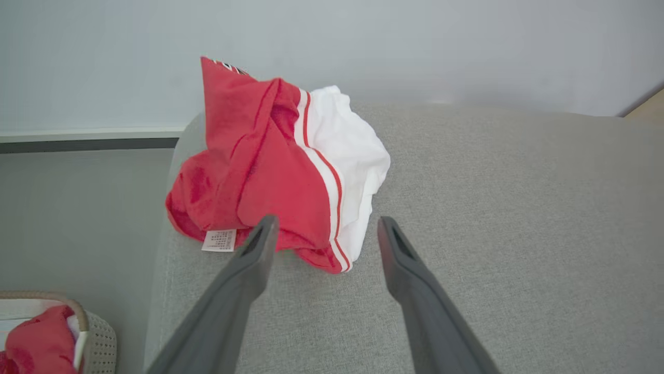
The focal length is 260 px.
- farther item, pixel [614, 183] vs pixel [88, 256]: pixel [88, 256]
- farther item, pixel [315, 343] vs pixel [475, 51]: pixel [475, 51]
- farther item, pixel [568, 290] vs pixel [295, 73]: pixel [295, 73]
